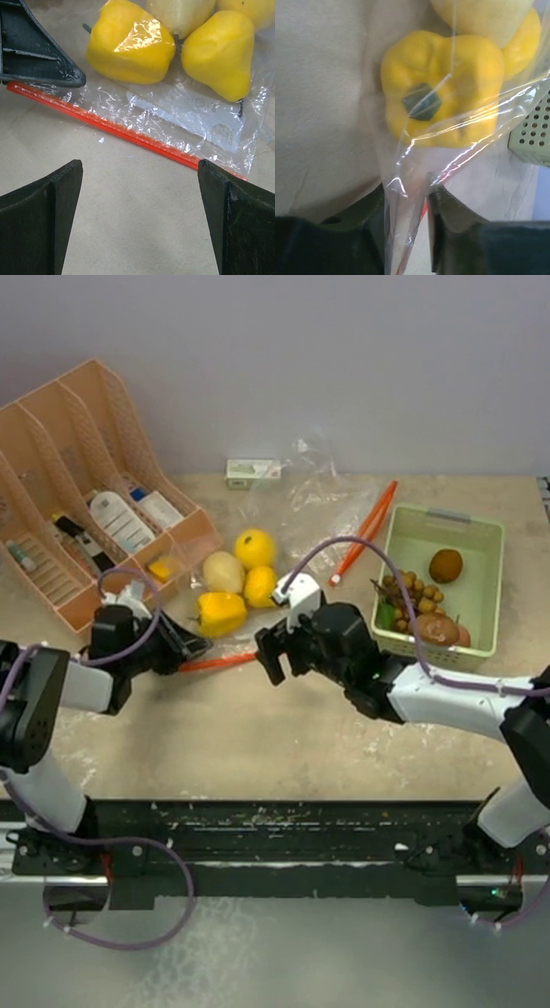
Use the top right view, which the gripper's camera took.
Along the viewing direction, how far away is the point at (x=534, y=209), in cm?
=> 73 centimeters
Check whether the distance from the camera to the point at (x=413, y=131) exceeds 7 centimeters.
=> yes
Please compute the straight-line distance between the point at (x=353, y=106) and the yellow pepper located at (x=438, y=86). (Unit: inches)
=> 2 inches
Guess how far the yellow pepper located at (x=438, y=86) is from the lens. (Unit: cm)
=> 11 centimeters
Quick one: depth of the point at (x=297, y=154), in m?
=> 0.11 meters
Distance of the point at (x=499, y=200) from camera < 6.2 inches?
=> no
